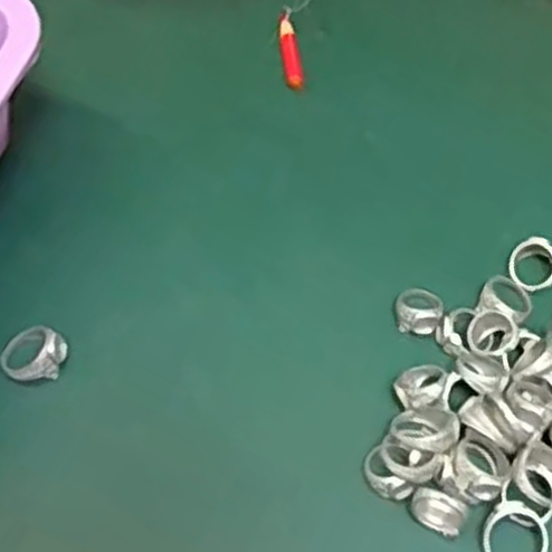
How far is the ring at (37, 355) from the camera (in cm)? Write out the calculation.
Endpoints: (0, 356), (68, 356)
True size ≈ 3.0 cm
Apparent size = 68 − 0 = 68 px
Focal length ≈ 860 px
Distance = focal length × true size ÷ apparent size = 860 × 3.0 ÷ 68 = 37.9 cm
